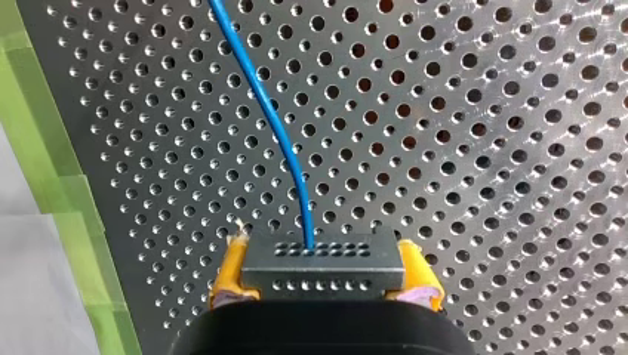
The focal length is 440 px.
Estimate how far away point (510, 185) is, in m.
0.271
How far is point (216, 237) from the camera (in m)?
0.323
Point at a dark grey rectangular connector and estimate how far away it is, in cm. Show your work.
Location: (351, 268)
Endpoints: (245, 264), (402, 264)
Apparent size = 402 - 245 = 157 px
Physical size ≈ 3.7 cm
Distance = focal length · physical size / apparent size = 440 · 3.7 / 157 = 10.4 cm
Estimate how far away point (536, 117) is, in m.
0.256
